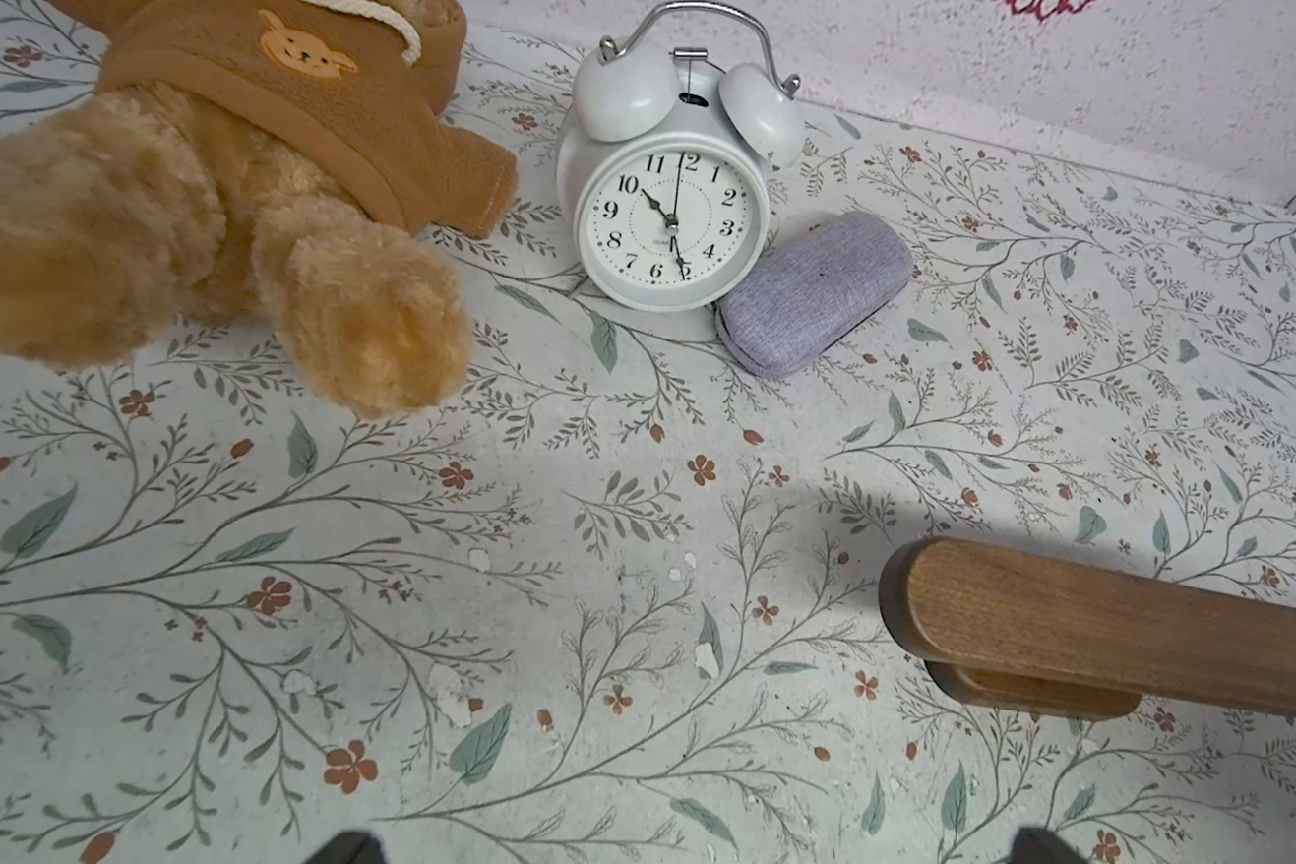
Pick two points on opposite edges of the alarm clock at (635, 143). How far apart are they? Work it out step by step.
True size: about 10.1 cm
Opposite edges: (563, 125), (766, 178)
Size in pixels = sqrt((766 - 563)^2 + (178 - 125)^2) = 210 px
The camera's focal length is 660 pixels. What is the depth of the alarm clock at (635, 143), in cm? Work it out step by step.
Distance from the camera = focal length * true size / size in pixels = 660 * 10.1 / 210 = 31.7 cm
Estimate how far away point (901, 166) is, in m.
0.511
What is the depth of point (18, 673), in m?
0.238
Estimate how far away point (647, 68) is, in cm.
28.1
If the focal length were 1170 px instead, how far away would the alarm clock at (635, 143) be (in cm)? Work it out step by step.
Distance from the camera = focal length * true size / size in pixels = 1170 * 10.1 / 210 = 56.3 cm
